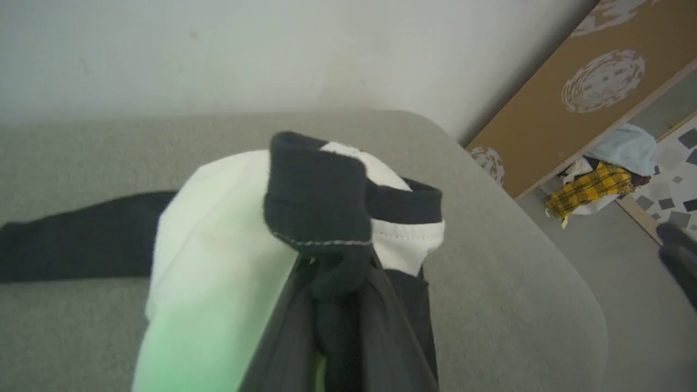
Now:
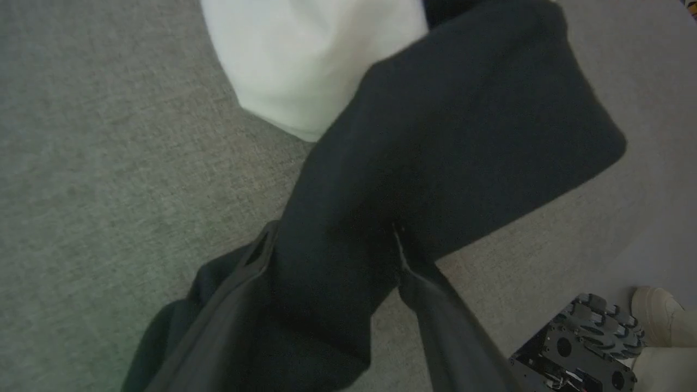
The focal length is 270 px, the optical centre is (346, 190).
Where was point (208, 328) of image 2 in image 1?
on the gripper
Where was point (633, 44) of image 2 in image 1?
[527, 314]
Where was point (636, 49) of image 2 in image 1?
[530, 318]
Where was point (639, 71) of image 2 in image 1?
[534, 344]
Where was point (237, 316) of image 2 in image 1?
on the gripper
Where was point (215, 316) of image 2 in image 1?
on the gripper
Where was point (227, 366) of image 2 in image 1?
on the gripper
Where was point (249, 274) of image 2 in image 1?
on the gripper
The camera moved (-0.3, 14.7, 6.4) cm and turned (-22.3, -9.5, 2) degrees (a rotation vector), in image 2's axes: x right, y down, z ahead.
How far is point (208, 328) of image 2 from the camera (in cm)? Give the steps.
Same point in image 1: it moves with the camera, so can't triangulate
Depth by eye ≈ 6.2 cm
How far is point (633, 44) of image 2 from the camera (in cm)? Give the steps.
Same point in image 1: (527, 314)
Lens distortion: too large to triangulate
Depth by eye ≈ 22.2 cm
